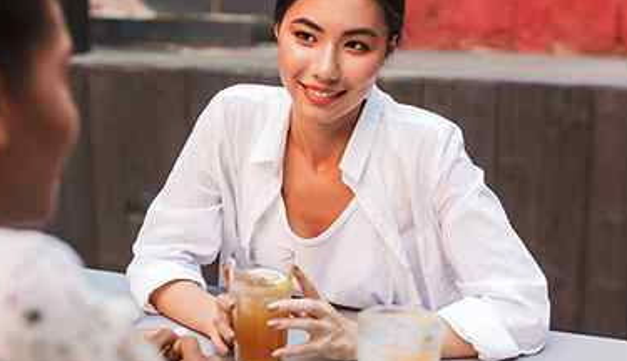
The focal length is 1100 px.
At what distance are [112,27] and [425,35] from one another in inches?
52.2

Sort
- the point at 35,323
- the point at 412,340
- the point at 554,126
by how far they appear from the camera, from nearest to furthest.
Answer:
1. the point at 35,323
2. the point at 412,340
3. the point at 554,126

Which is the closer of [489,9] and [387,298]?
[387,298]

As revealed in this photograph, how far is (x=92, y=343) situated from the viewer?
2.50 feet

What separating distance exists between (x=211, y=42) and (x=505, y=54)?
45.9 inches

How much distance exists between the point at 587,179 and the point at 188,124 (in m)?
1.29

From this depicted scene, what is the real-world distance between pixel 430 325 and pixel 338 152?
2.52 ft

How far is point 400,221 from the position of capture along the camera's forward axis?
6.76 feet

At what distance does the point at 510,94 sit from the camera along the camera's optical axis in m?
3.30

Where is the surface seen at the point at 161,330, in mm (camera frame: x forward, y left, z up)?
(1528, 210, -207)

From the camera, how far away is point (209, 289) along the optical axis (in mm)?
1960

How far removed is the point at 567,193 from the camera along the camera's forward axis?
3322mm

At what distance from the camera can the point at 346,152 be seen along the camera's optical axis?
204 centimetres

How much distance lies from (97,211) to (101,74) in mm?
484

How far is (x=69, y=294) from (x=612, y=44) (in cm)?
343

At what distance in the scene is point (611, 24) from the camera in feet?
12.8

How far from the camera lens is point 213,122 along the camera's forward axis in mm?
2134

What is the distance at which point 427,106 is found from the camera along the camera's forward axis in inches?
134

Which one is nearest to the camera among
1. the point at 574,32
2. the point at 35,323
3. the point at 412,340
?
the point at 35,323

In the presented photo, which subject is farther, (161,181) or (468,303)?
(161,181)

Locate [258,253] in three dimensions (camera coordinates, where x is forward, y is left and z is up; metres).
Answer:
(2.09, 0.10, -0.14)

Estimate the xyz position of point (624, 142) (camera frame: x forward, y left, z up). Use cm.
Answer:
(325, -91, 11)
